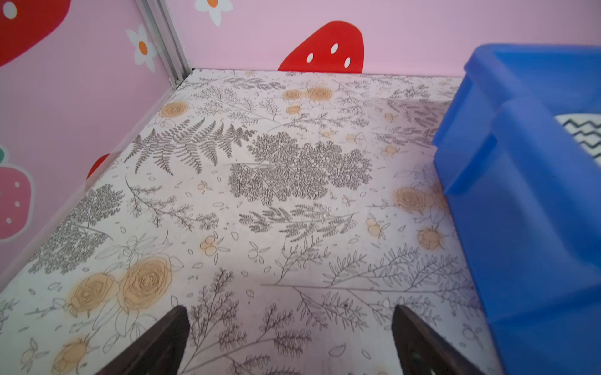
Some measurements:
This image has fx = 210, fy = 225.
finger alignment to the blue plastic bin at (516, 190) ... right by 12.8 centimeters and up by 3.8 centimeters
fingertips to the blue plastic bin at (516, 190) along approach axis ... 4.4 centimeters
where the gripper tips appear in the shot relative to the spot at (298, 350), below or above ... above
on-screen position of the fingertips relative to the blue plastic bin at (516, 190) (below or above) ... below
